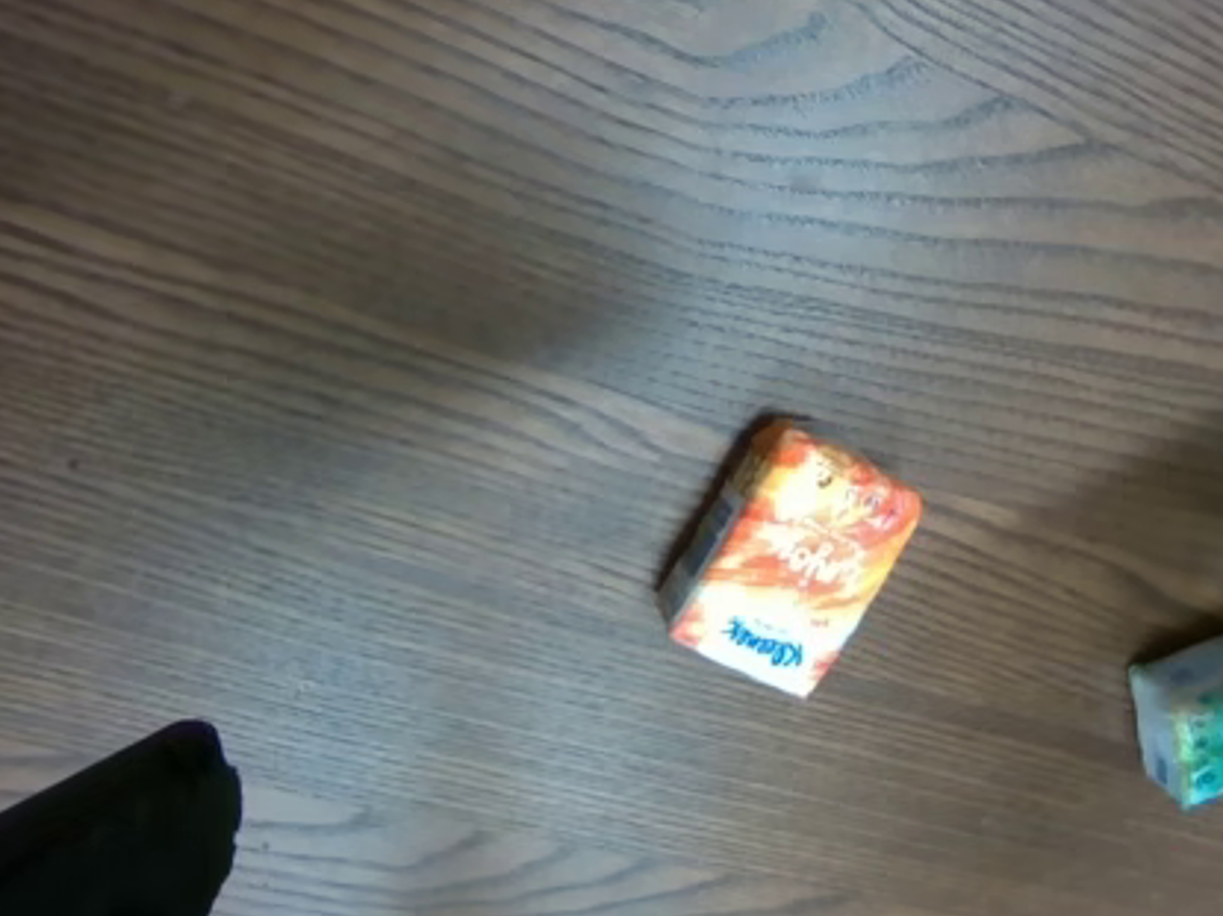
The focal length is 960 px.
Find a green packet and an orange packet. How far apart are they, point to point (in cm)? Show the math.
Green packet: at (1218, 693), depth ≈ 32.8 cm
Orange packet: at (806, 525), depth ≈ 28.4 cm
Difference in the image plane ≈ 16.0 cm
Depth difference = 32.8 - 28.4 = 4.4 cm
Distance = √(difference in the image plane² + depth difference²) = √(16.0² + 4.4²) = 16.6 cm
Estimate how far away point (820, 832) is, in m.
0.36
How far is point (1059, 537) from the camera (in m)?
0.33
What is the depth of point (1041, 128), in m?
0.29
